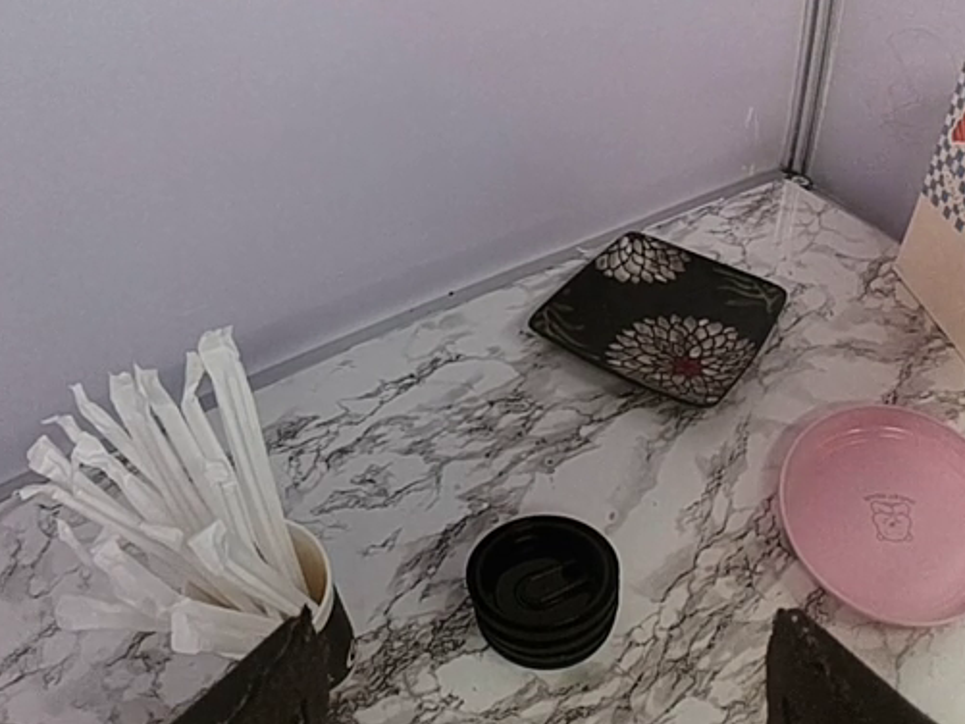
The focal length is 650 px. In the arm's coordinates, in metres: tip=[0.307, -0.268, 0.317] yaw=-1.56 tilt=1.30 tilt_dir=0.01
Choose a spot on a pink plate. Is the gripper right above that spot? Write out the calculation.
Pink plate: at (898, 518)
Going straight down, the gripper lands: below the picture
Error right in the picture ≈ 0.268 m
Error up in the picture ≈ 0.191 m
Picture right, in the arm's axes = (cos(yaw), sin(yaw)) = (cos(-1.56), sin(-1.56)) = (0.011, -1.000)
Picture up, in the arm's axes = (-sin(yaw), cos(yaw)) = (1.000, 0.011)
Move = error right * picture right + error up * picture up = 0.268 * (0.011, -1.000) + 0.191 * (1.000, 0.011) = (0.194, -0.266) m
Target = tip + move = (0.307, -0.268) + (0.194, -0.266) = (0.501, -0.534) m
Distance to move = sqrt(0.194^2 + (-0.266)^2) = 0.329 m
Lined up (within 0.02 m)? 0.329 >= 0.02, so no
